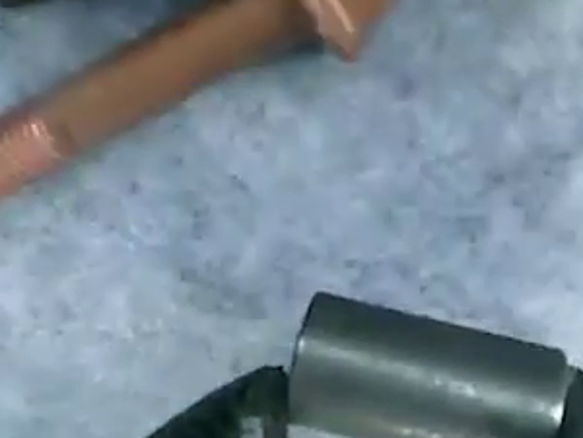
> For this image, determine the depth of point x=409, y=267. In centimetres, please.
13.1
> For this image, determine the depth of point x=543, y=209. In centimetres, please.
12.5
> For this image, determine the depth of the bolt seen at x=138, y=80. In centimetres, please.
11.5
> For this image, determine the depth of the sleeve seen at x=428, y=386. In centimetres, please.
10.8
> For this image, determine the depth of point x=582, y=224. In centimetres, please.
12.5
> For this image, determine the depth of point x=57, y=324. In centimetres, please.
14.1
